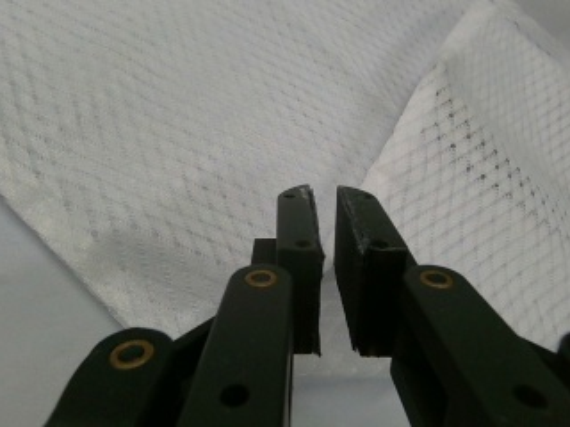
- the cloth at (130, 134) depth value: 5in
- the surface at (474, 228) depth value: 7in
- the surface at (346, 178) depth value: 6in
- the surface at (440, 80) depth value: 7in
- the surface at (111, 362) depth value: 2in
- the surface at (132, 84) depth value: 6in
